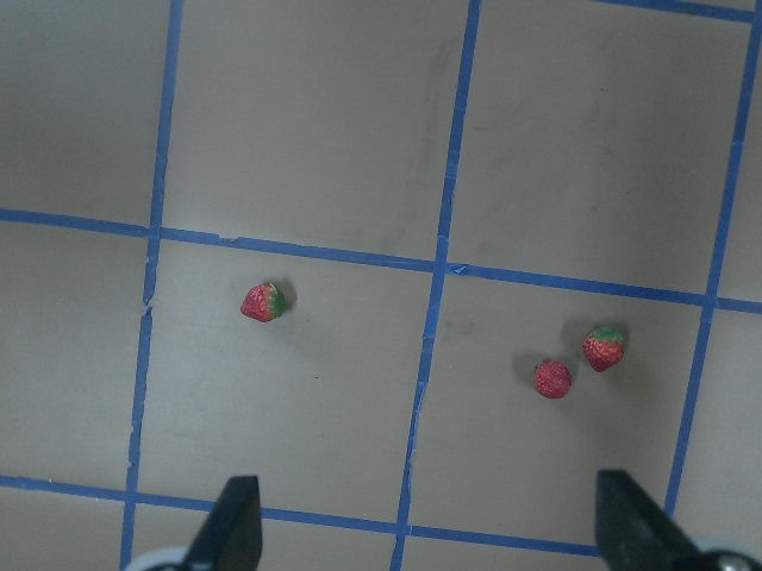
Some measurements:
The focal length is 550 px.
<question>In this wrist-camera shot, is the blue tape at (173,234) to the right or the left of the strawberry at (604,344)?</question>
<answer>Left</answer>
<question>To put the strawberry at (604,344) at the blue tape, which way in the frame must it move? Answer with up or down.</question>
<answer>Up</answer>
<question>Would the gripper fingertips overshoot the blue tape given a forward move of 5 inches? Write 1 for yes and 0 for no.</question>
<answer>0</answer>
